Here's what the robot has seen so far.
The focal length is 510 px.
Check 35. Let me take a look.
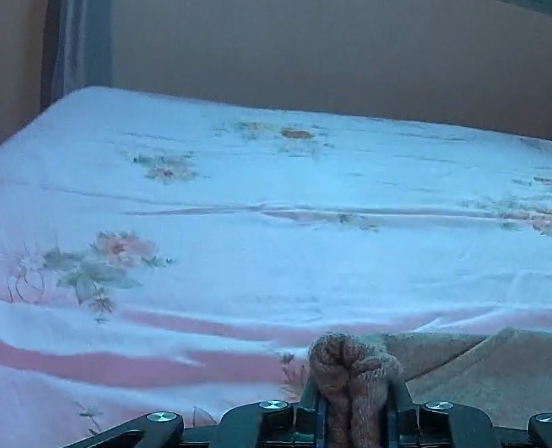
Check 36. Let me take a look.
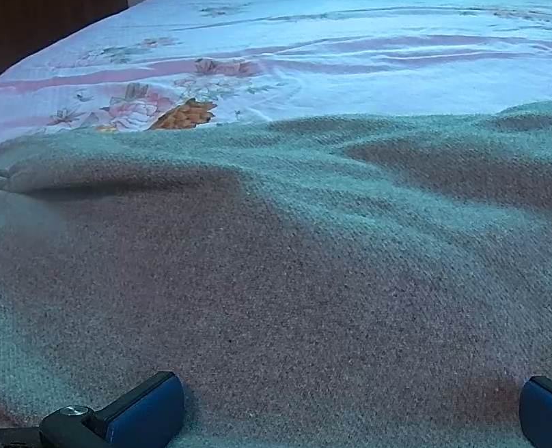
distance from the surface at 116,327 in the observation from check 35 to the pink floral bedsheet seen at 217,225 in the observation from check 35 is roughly 184mm
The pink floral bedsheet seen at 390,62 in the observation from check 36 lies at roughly 427mm from the camera.
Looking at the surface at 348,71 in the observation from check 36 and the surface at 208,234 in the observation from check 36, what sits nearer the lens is the surface at 208,234 in the observation from check 36.
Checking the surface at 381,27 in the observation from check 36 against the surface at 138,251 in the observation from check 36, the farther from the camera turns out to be the surface at 381,27 in the observation from check 36.
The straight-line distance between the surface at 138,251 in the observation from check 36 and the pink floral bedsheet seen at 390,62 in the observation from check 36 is 323mm.
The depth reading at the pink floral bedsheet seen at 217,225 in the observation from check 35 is 482mm.
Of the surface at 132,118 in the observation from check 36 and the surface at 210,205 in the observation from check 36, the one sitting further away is the surface at 132,118 in the observation from check 36.
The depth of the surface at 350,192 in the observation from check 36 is 210mm.
